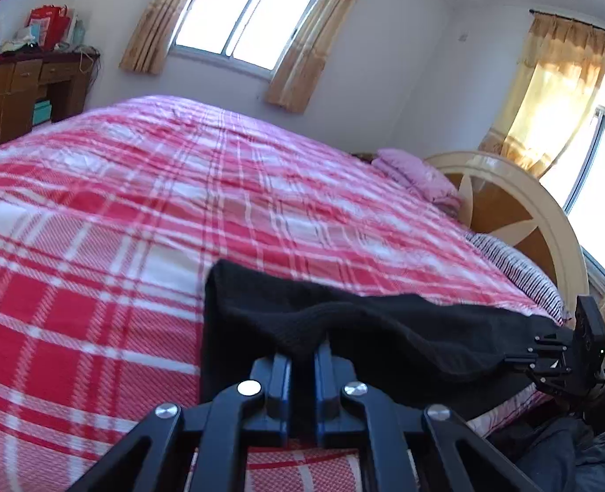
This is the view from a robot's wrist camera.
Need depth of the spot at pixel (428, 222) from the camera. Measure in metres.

0.92

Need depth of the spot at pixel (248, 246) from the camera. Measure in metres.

0.28

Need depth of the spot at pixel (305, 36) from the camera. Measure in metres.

1.71

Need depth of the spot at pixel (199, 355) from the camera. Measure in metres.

0.14

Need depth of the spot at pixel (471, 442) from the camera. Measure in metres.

0.05

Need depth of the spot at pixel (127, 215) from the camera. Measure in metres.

0.22

